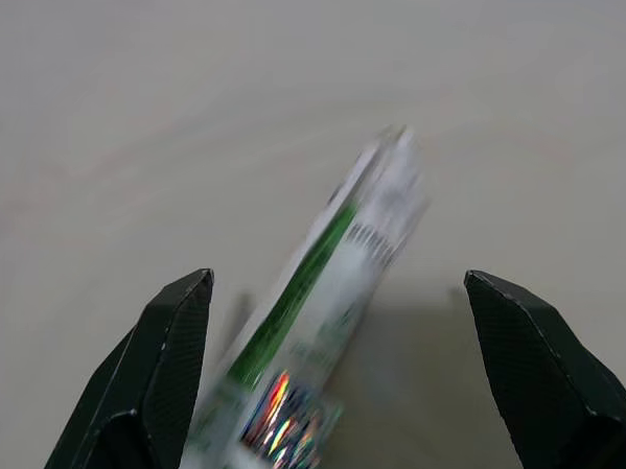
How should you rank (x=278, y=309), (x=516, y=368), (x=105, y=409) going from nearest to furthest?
(x=105, y=409) → (x=516, y=368) → (x=278, y=309)

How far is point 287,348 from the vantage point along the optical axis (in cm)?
11.8

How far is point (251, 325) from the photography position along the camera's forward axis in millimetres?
124

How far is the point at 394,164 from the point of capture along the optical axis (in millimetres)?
144

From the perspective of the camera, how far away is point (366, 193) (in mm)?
141

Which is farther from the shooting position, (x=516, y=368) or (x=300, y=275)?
(x=300, y=275)

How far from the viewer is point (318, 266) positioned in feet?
0.422

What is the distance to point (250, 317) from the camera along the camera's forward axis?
0.433 feet

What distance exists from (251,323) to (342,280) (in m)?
0.030

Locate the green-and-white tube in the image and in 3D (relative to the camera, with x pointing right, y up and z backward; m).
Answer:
[322,328], at (0.003, -0.027, -0.122)

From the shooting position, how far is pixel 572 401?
0.068m

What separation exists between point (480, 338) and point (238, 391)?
0.063 m

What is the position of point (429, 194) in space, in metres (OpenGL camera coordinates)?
(0.040, 0.014, -0.145)

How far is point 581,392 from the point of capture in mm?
67

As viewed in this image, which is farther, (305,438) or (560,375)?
(305,438)

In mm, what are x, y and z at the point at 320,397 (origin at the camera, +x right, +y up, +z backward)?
(2, -45, -118)

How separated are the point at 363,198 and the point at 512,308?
0.065 metres
